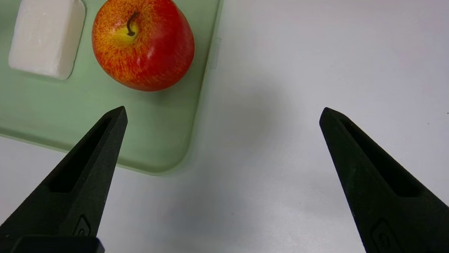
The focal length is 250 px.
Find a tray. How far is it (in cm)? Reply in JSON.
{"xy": [37, 110], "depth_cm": 27.5}
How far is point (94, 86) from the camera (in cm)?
26.4
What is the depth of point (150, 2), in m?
0.183
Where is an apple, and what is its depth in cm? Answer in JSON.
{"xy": [143, 42], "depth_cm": 18.1}
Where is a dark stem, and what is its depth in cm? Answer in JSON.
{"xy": [131, 32], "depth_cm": 19.2}
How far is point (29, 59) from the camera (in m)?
0.250
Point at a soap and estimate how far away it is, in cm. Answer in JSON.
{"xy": [51, 13], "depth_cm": 24.9}
